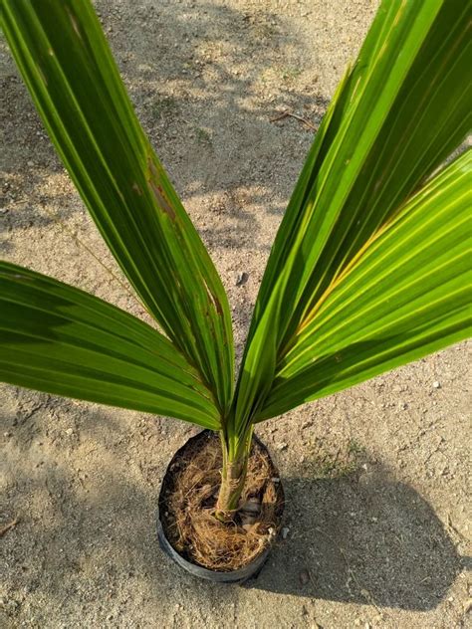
Say the depth of the nursery pot near 179,555. Use m. Answer: 1.70 m.
nearer the camera? the surface at 305,491 or the plant stem near 232,475 Answer: The plant stem near 232,475.
What is the distance between the camera and the surface at 330,144? Use m. Answer: 1.20 m.
I need the actual distance from the nursery pot near 179,555 to the plant stem near 232,475, not the on-screen one. Use m. Answer: 0.29 m.
How far would I have to move to get from the surface at 330,144 to the surface at 305,491 in a straight line? Use m. Answer: 0.95 m.
Quick one: depth of the surface at 354,172? Use m. Answer: 1.18 m.
Tell me the distance from the viewpoint to the surface at 321,286. Use m. Answer: 1.24 m.
